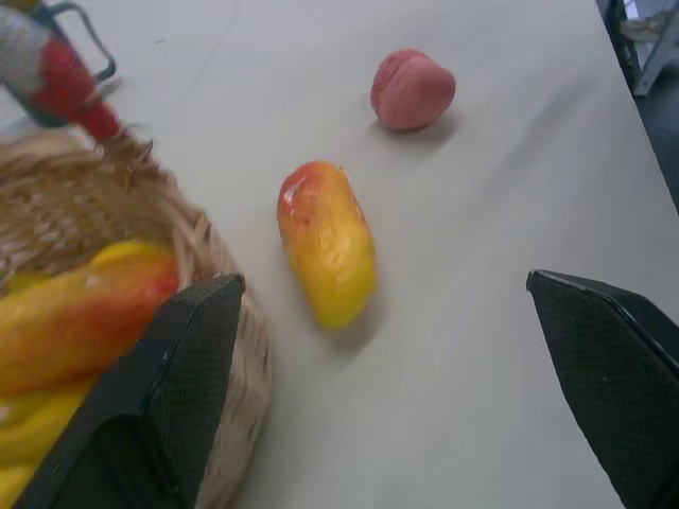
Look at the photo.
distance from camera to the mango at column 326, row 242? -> Its depth is about 22.9 cm.
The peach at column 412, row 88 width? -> About 6.1 cm across.
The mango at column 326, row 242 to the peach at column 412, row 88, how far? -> Best guess: 15.3 cm.
